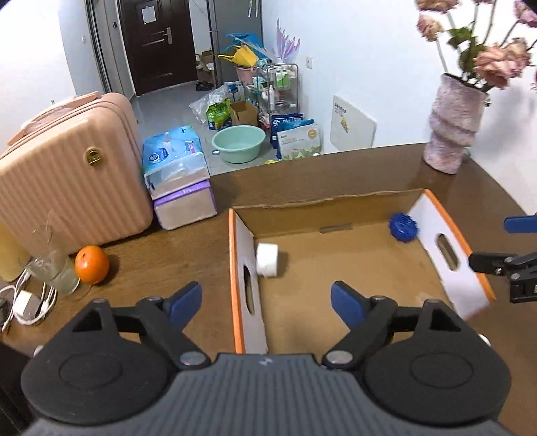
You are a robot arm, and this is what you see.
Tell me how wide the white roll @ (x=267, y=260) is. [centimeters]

I'd estimate 2.8 cm.

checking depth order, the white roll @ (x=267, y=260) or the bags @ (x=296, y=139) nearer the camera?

Closer: the white roll

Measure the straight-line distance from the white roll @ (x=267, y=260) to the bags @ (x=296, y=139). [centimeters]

146.2 cm or so.

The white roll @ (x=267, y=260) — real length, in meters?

0.046 m.

